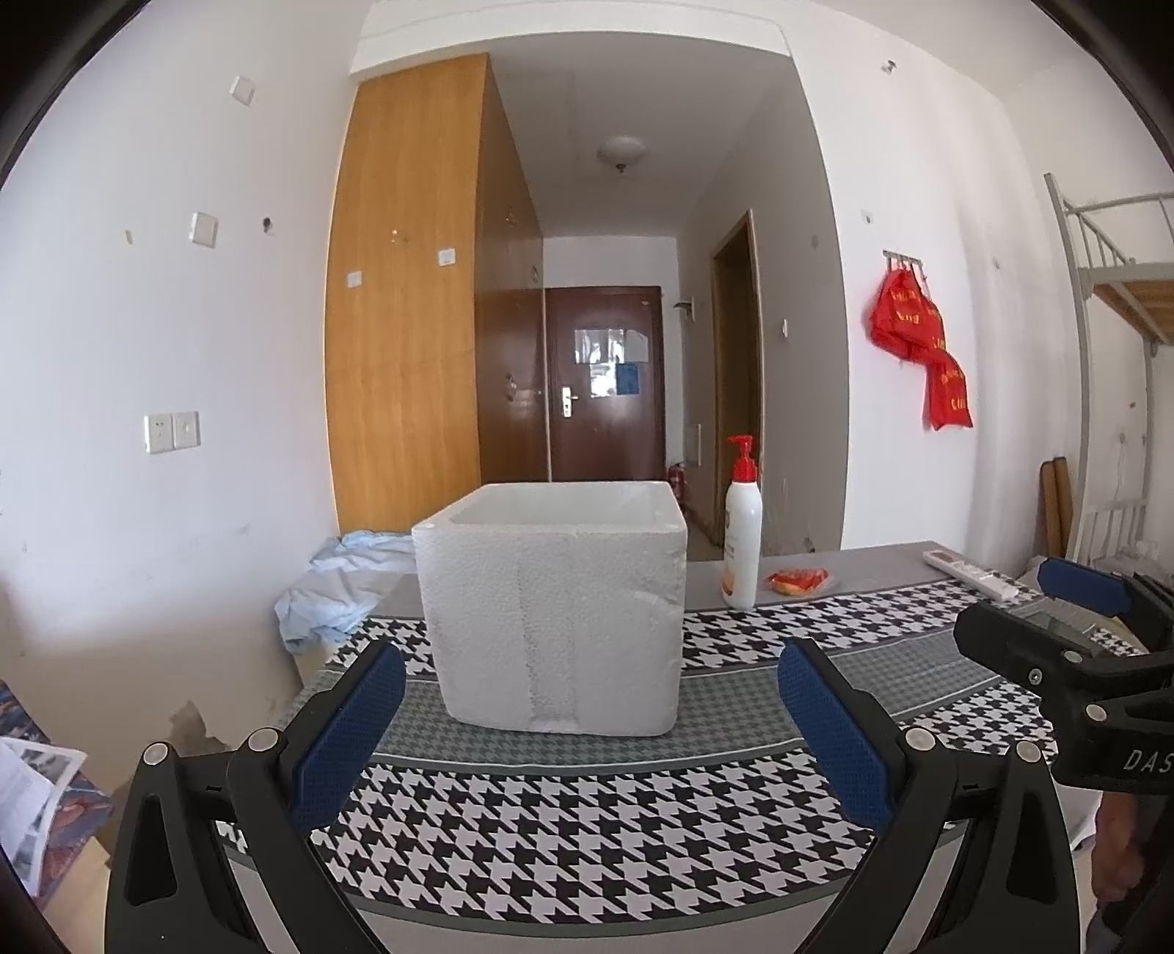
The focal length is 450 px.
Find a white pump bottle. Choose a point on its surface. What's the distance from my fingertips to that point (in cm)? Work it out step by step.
Where the fingertips would meet: pixel (589, 627), depth ≈ 13.1 cm
White pump bottle: pixel (742, 539), depth ≈ 48.0 cm
Ahead = object depth - fingertip depth = 48.0 - 13.1 = 34.9 cm
Right of the fingertips ≈ 16.8 cm
Down from the fingertips ≈ -0.2 cm
Distance = sqrt(ahead^2 + right^2 + down^2) = sqrt(34.9^2 + 16.8^2 + (-0.2)^2) = 38.7 cm
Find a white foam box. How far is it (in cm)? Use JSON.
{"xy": [555, 609], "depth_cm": 28.0}
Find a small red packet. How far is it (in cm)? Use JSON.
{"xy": [798, 580], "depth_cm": 51.6}
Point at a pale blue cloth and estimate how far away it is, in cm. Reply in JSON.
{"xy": [345, 583], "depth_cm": 118.3}
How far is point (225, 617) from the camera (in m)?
0.866
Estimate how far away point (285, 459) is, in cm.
118.0
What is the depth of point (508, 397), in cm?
204.1
